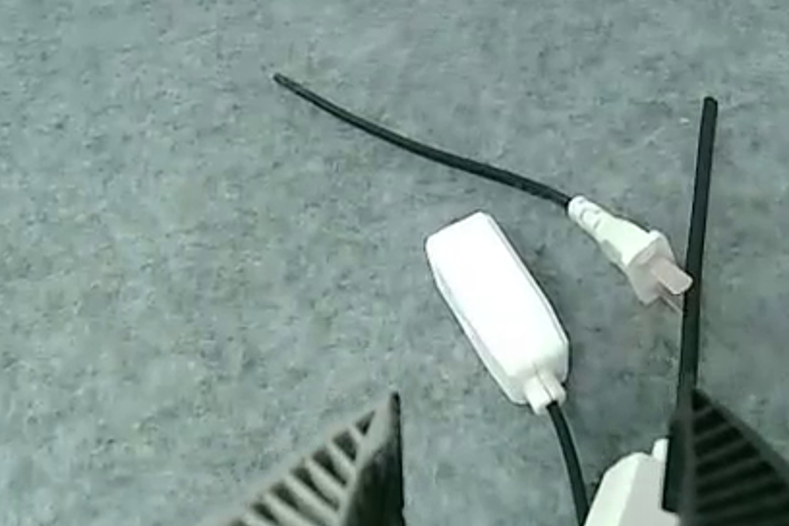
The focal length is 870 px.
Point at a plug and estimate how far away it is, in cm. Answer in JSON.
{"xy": [639, 250], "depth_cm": 24.4}
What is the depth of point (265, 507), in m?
0.095
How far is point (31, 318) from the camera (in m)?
0.285
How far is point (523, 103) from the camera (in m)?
0.309
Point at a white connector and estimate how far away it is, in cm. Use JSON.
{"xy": [501, 308], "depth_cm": 23.4}
